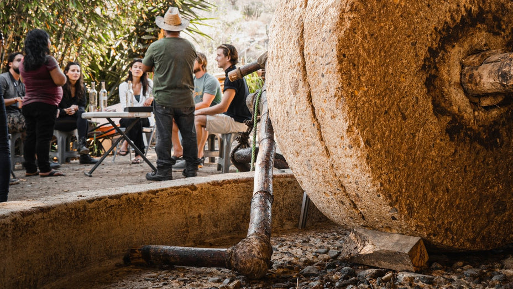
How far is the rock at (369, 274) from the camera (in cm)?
165.6
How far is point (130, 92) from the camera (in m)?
6.34
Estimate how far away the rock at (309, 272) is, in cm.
175.7
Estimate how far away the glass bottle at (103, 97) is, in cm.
614.6
